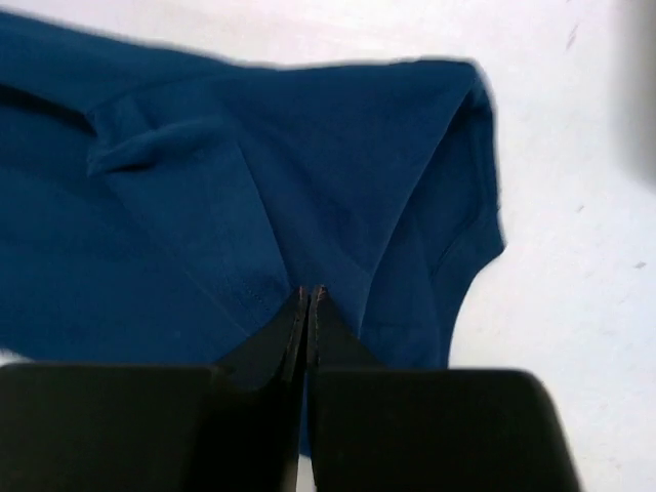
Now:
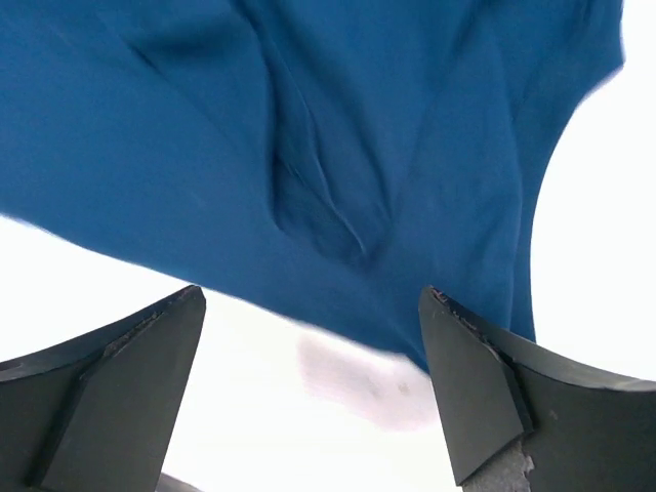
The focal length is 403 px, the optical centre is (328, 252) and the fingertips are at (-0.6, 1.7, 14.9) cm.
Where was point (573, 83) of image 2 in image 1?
[470, 261]
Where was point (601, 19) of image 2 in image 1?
[485, 218]
